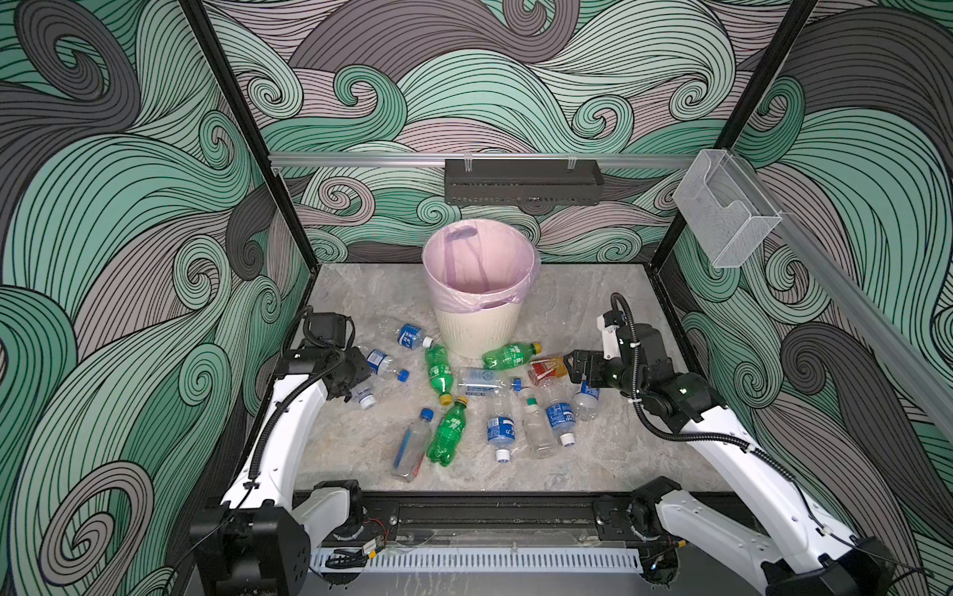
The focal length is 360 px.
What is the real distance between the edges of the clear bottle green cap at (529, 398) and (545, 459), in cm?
13.9
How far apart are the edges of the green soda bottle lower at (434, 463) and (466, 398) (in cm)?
16.4
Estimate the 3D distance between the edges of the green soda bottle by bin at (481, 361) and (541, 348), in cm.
16.8
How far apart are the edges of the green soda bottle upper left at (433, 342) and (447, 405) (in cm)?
17.1
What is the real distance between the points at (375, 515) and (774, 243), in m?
1.043
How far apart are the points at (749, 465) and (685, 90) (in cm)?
82.1
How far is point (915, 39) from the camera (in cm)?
55.2
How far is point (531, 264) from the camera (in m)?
0.823
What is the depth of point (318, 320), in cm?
62.5
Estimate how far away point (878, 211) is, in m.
0.600
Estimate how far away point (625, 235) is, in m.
1.192
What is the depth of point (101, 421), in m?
0.559
